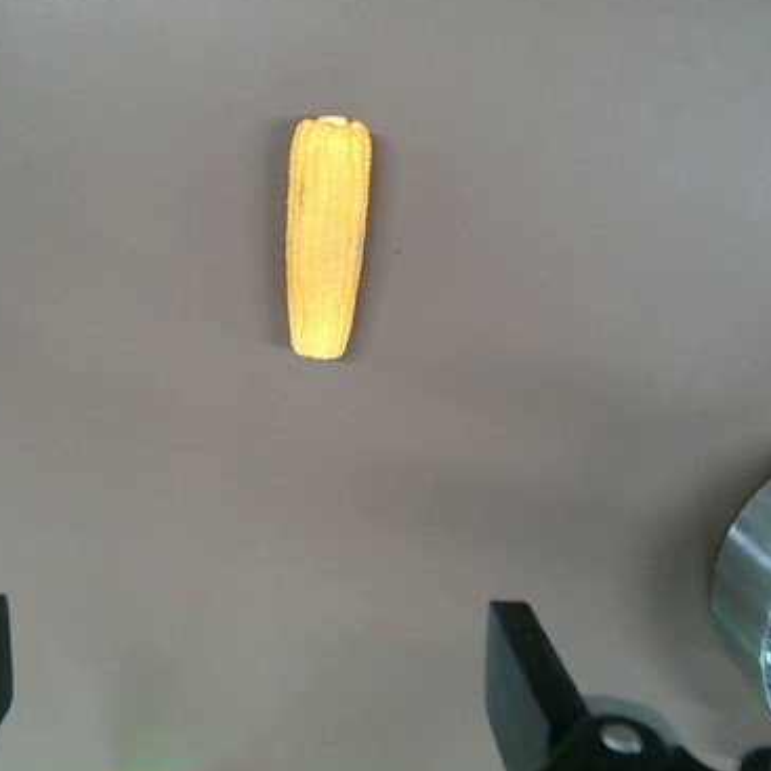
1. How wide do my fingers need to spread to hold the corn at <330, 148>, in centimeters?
I'd say 4.8 cm.
